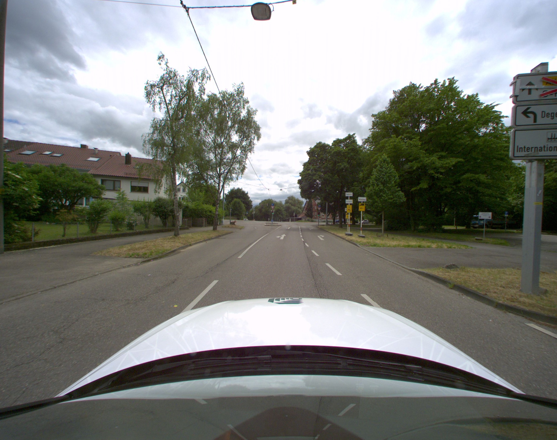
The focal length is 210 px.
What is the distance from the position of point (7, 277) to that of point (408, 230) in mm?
30852

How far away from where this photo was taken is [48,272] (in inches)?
230

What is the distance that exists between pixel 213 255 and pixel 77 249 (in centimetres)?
605

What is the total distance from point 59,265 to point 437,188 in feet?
95.2

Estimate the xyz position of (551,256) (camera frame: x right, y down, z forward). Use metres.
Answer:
(11.91, 1.66, 9.24)

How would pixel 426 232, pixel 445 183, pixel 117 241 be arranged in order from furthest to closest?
pixel 426 232, pixel 445 183, pixel 117 241

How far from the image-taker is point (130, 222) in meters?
15.2

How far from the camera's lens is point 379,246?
38.1 ft

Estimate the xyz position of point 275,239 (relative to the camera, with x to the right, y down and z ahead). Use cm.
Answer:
(-52, 151, 1540)

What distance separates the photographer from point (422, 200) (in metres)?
21.7

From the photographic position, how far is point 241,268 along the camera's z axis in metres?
6.48

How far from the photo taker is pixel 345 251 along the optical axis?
33.2 ft

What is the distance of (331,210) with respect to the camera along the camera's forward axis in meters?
49.6

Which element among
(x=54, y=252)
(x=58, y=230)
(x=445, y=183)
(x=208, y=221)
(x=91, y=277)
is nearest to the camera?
(x=91, y=277)

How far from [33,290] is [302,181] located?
101 feet

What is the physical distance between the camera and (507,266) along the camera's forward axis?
653 centimetres

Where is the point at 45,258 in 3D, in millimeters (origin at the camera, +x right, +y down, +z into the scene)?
(-8238, 1354, 7240)

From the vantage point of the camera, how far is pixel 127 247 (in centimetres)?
986

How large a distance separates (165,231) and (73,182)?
7.18m

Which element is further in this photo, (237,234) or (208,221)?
(208,221)

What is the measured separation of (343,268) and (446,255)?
5.67 meters

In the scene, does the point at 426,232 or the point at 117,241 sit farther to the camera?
the point at 426,232

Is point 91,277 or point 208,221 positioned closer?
point 91,277
